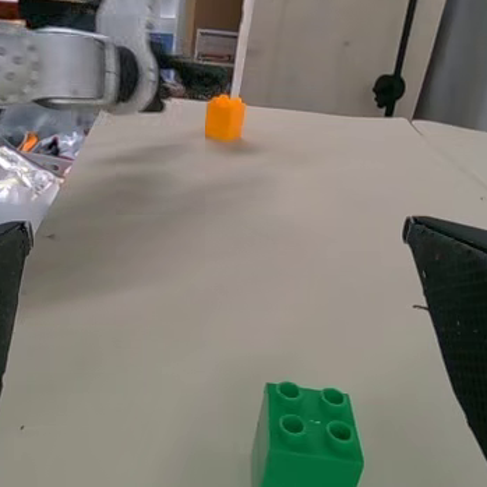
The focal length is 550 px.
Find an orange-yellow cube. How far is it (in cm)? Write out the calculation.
Pixel: (225, 119)
Edges: (221, 140), (228, 97)
Size in pixels = √((228 - 221)² + (140 - 97)²) = 44 px
Real size ≈ 4.5 cm
Distance = focal length · real size / size in pixels = 550 · 4.5 / 44 = 56.2 cm
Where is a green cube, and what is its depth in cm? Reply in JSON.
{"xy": [309, 454], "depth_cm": 17.7}
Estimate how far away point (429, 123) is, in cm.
74.1
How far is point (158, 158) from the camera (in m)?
0.515
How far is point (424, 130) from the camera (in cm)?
71.2
